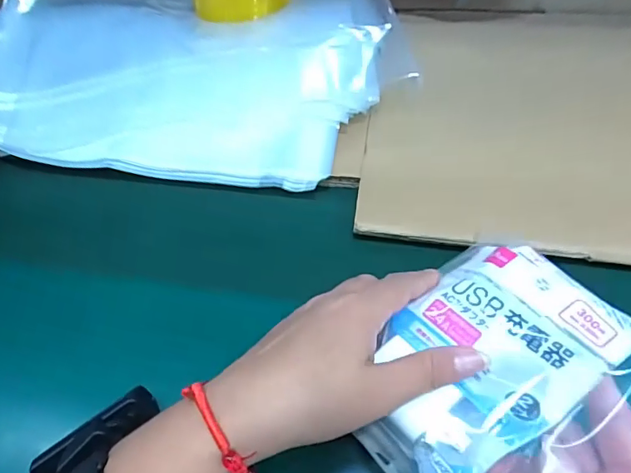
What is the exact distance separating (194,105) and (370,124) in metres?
0.16

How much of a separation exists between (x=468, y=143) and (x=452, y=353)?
0.817 feet

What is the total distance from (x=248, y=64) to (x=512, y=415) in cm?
37.1

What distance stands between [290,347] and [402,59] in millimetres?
334

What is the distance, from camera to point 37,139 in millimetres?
404

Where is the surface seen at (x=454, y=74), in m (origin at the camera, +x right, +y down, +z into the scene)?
(0.129, -0.151, 0.480)

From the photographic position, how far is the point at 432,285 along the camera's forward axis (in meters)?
0.28

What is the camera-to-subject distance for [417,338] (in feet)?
0.90

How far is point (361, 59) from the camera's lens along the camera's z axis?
45.3cm

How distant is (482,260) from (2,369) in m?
0.90

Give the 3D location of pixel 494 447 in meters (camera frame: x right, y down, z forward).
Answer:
(0.088, 0.105, 0.238)

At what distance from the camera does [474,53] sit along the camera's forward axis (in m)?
0.50

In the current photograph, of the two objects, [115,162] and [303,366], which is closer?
[303,366]

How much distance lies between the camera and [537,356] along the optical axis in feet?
0.82

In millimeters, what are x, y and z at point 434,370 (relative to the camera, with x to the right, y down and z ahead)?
(57, 66, 234)

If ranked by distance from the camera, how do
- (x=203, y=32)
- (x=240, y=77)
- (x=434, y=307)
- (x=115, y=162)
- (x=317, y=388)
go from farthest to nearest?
(x=203, y=32) → (x=240, y=77) → (x=115, y=162) → (x=434, y=307) → (x=317, y=388)

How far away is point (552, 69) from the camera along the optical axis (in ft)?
1.60

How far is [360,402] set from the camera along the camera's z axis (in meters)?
0.22

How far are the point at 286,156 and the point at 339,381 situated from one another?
23.4 cm

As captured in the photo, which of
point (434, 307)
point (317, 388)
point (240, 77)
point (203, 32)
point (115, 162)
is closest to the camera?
point (317, 388)

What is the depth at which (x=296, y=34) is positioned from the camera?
1.595ft

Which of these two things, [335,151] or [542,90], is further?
[542,90]

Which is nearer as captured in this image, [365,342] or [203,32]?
[365,342]
